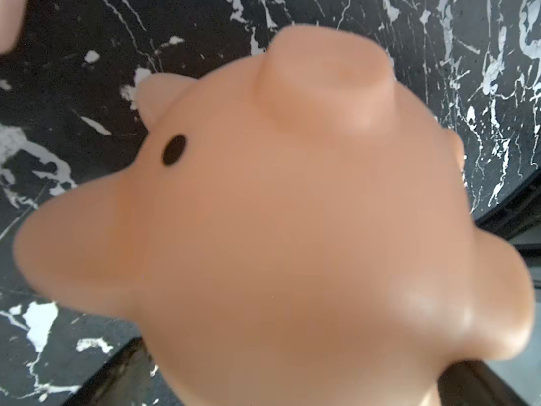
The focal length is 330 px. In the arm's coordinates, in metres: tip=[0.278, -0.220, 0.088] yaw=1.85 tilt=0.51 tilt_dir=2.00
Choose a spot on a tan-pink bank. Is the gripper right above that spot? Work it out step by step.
Tan-pink bank: at (377, 268)
Where the gripper would land: (296, 356)
Offset right in the picture ~ 0.007 m
Offset up in the picture ~ 0.040 m
Picture right, in the arm's axes = (cos(yaw), sin(yaw)) = (cos(1.85), sin(1.85)) = (-0.276, 0.961)
Picture up, in the arm's axes = (-sin(yaw), cos(yaw)) = (-0.961, -0.276)
Move = offset right * picture right + offset up * picture up = 0.007 * (-0.276, 0.961) + 0.040 * (-0.961, -0.276) = (-0.040, -0.004) m
Target = tip + move = (0.278, -0.220) + (-0.040, -0.004) = (0.238, -0.224) m
Length of the move = sqrt((-0.040)**2 + (-0.004)**2) = 0.040 m
Lined up (within 0.02 m)? 0.040 >= 0.02, so no
